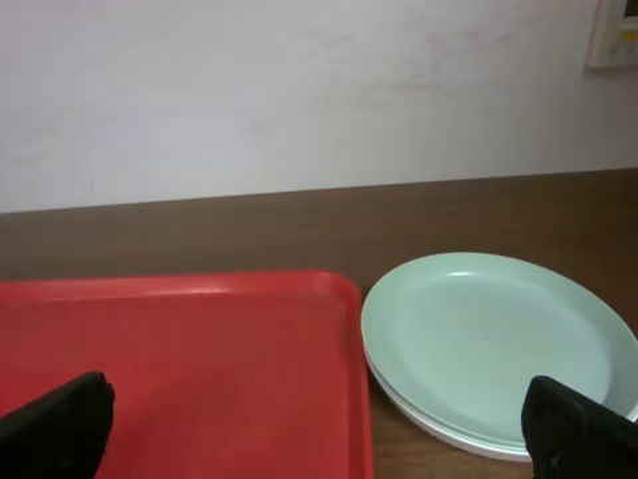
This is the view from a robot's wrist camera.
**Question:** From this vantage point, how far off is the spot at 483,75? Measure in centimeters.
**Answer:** 55.8

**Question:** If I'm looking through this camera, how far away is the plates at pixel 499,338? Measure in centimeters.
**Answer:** 32.6

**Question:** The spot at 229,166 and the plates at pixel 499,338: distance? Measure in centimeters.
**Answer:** 43.3

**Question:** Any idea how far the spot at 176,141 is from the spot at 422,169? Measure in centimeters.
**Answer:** 35.0

